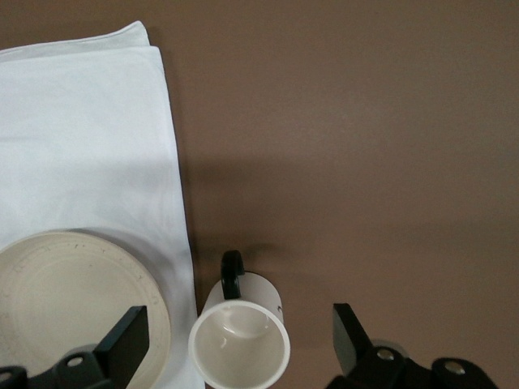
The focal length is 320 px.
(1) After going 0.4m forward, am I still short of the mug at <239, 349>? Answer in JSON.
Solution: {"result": false}
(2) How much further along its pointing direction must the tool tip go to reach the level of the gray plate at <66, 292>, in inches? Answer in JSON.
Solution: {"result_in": 7.8}
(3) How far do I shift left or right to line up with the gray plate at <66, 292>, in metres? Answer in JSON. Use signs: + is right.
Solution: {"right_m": -0.219}
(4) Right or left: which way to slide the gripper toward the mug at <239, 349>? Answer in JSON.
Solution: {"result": "left"}
